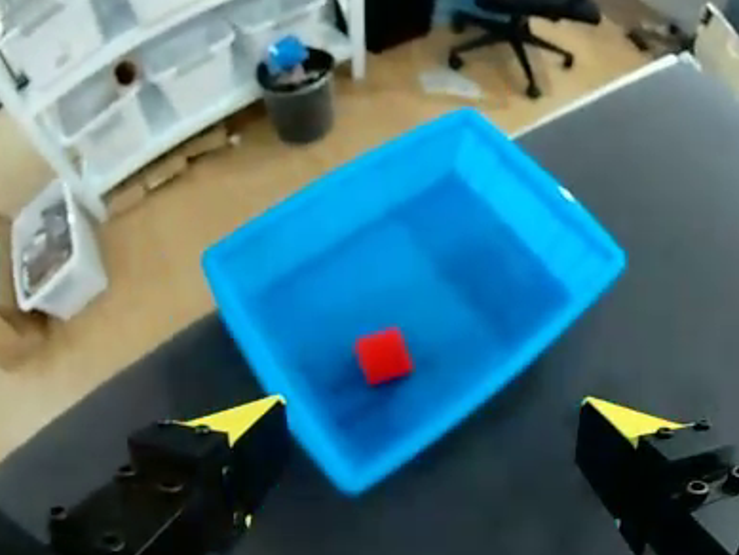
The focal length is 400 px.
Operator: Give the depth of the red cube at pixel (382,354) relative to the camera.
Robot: approximately 24.9 cm
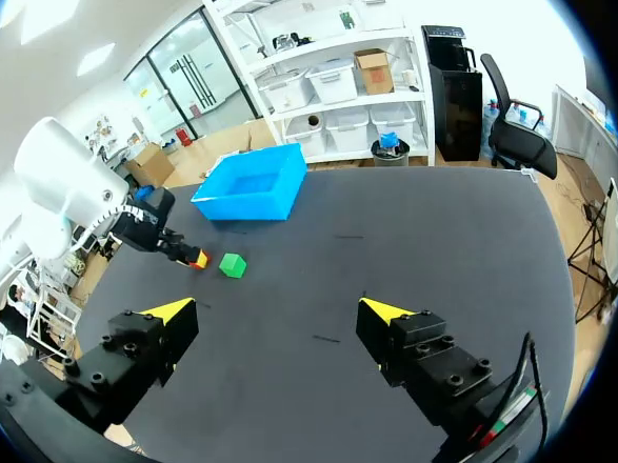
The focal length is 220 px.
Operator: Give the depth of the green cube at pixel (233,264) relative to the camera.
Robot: approximately 34.4 cm
